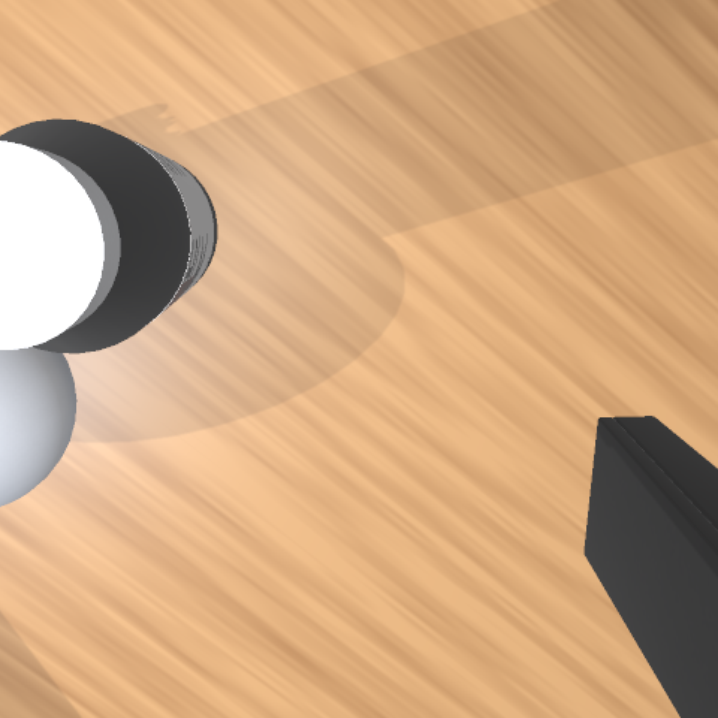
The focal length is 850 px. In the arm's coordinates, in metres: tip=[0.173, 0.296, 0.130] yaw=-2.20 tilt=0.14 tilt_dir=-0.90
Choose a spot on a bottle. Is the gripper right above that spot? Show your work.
Bottle: pixel (51, 238)
Where the gripper would land: (261, 334)
Gap right in the picture ≈ -0.027 m
Gap up in the picture ≈ 0.032 m
Picture right, in the arm's axes = (cos(yaw), sin(yaw)) = (cos(-2.20), sin(-2.20)) = (-0.589, -0.808)
Picture up, in the arm's axes = (-sin(yaw), cos(yaw)) = (0.808, -0.589)
Move = gap right * picture right + gap up * picture up = -0.027 * (-0.589, -0.808) + 0.032 * (0.808, -0.589) = (0.042, 0.003) m
Goal = tip + move = (0.173, 0.296) + (0.042, 0.003) = (0.215, 0.299) m
Length of the move = sqrt(0.042^2 + 0.003^2) = 0.042 m
Lined up (within 0.02 m)? 0.042 >= 0.02, so no
